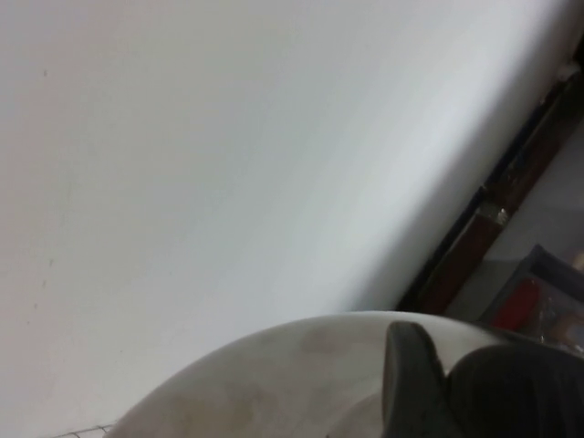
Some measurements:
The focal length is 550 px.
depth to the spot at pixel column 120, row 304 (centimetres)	53.3
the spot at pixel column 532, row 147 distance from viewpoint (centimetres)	206.4
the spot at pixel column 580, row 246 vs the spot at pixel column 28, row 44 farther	spot at pixel column 580, row 246
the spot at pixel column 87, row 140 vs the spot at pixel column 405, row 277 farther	spot at pixel column 405, row 277
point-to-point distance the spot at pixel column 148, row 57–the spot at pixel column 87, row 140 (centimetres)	7.0
